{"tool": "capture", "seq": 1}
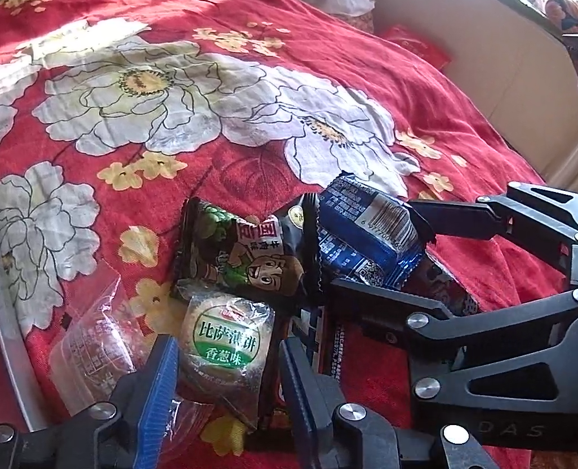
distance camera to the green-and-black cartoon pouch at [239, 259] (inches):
5
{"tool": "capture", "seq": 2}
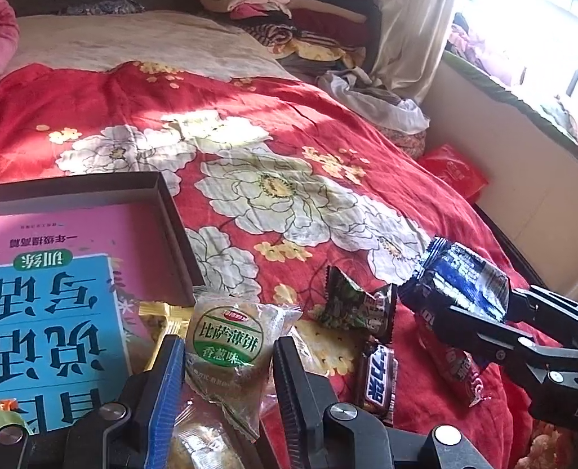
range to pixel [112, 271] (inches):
9
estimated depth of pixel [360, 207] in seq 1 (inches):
7
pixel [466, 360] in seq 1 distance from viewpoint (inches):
4
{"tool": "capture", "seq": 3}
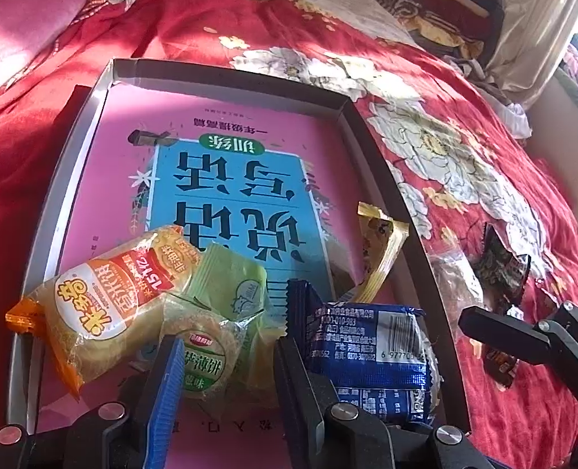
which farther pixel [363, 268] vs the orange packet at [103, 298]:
pixel [363, 268]
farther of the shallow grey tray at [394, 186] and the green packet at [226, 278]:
shallow grey tray
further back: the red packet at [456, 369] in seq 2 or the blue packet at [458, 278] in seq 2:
red packet
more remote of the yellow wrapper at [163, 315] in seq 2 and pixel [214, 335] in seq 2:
yellow wrapper at [163, 315] in seq 2
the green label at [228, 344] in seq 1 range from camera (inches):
5
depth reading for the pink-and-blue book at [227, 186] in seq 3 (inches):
9
